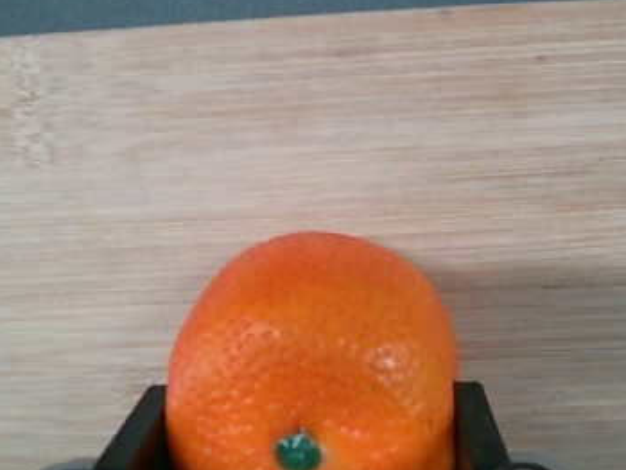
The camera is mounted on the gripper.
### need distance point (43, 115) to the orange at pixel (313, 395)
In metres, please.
0.11 metres

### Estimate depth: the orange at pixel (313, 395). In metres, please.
0.13 metres

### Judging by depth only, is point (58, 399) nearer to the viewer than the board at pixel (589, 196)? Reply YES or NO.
NO

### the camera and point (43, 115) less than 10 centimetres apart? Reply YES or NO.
NO

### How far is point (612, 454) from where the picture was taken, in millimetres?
184 millimetres

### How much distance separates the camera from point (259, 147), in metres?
0.18 metres

